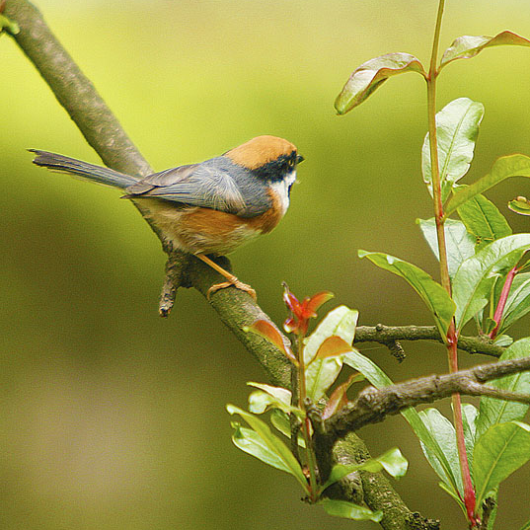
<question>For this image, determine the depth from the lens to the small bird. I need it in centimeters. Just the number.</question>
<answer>39.1</answer>
